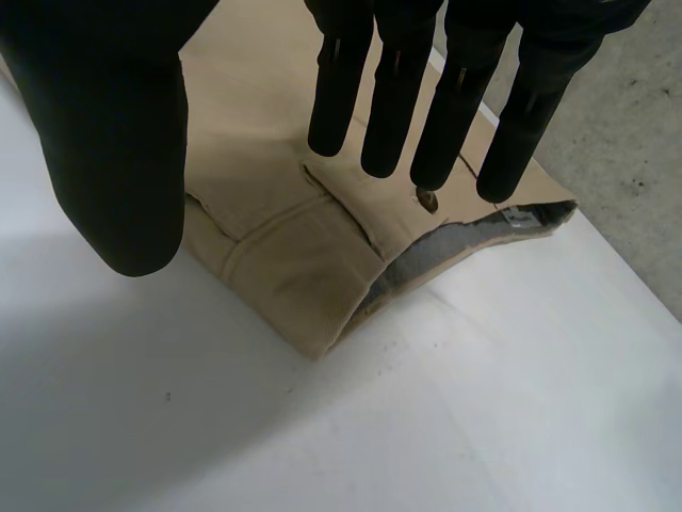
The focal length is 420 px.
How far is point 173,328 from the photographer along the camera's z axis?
122mm

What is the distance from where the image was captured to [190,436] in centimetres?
10.8

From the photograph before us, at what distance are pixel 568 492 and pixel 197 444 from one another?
0.165 meters

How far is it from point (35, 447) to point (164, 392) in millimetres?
29

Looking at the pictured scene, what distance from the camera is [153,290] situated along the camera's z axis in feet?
0.411

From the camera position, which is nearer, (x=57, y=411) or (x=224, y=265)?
(x=57, y=411)

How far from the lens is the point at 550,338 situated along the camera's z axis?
26.3 cm

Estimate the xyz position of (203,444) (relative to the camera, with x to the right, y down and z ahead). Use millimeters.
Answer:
(-35, 50, 108)

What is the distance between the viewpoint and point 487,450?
166mm

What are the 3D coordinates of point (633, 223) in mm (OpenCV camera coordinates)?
(405, -40, 569)

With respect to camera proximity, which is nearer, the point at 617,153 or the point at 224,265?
the point at 224,265

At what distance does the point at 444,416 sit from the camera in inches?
6.44

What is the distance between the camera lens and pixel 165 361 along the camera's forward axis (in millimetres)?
115

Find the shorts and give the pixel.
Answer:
(289, 234)

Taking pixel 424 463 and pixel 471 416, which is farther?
pixel 471 416

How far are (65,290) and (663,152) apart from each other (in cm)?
67.0

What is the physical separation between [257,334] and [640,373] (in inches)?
13.03

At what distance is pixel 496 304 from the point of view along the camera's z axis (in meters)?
0.247
